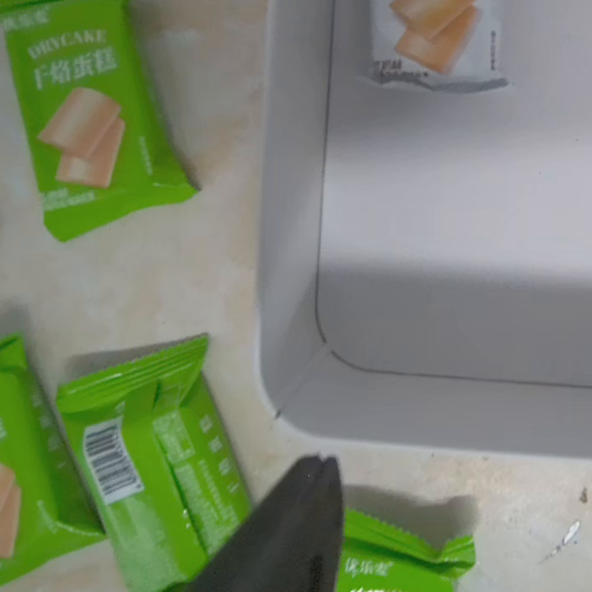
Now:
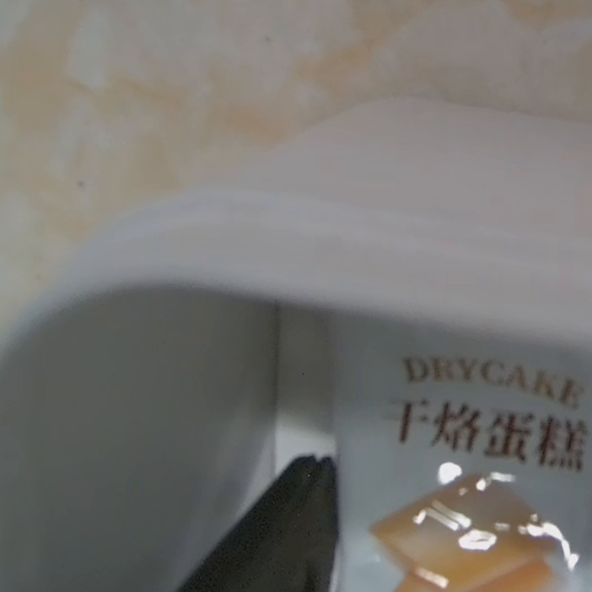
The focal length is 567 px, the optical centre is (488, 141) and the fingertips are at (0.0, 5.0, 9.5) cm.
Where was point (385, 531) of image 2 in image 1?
[396, 5]
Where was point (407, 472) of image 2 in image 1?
out of view
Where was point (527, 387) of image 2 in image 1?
out of view
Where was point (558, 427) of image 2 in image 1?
out of view
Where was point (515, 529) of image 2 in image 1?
out of view
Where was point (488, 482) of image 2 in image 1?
out of view
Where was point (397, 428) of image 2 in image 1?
out of view
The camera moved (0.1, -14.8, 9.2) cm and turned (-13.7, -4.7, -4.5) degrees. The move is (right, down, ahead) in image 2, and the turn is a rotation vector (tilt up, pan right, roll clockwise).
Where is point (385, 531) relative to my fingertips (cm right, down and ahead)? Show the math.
Match in image 1: (396, 5)
Lens distortion: small
Without the rotation = (396, 5) rotated by (13.7, 4.7, 4.5) degrees = (454, -154)
Disparity in y = -154 - 531 = -685 px
Pixels from centre = -154 - 141 = -295 px
Depth = (focal length × move down - pixels from centre × move ahead) / disparity = (567 × (-14.8) - (-295) × 9.2) / (-685) = (-8391.6 - (-2714)) / (-685) = -5677.6 / (-685) = 8.3 cm
Right of the camera ≈ -1.5 cm
Down from the camera ≈ 5.3 cm
From the fingertips = (right, down, depth) - fingertips = (-1.5, 5.3, 8.3) - (0.0, 5.0, 9.5) = (-1.5, 0.3, -1.2) cm
Between the fingers? yes
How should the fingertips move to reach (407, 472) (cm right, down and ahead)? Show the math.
Match in image 1: out of view, so can't triangulate
Estimated depth ≈ 8.1 cm
Right of the camera ≈ -1.2 cm
Down from the camera ≈ 4.4 cm
From the fingertips = (right, down, depth) - fingertips = (-1.2, 4.4, 8.1) - (0.0, 5.0, 9.5) = (-1.2, -0.6, -1.4) cm
Between the fingers? maybe
